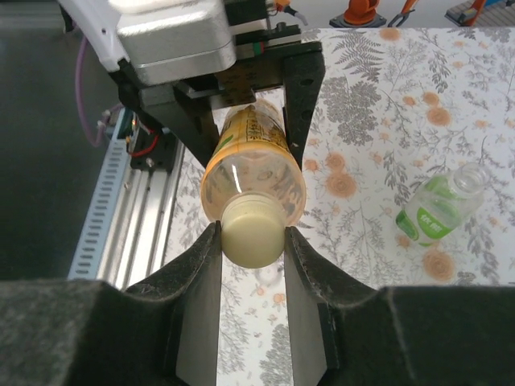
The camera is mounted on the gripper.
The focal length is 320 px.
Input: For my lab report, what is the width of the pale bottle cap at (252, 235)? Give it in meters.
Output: 0.027 m
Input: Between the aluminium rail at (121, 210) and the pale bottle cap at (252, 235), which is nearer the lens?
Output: the pale bottle cap
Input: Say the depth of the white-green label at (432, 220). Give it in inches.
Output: 14.3 in
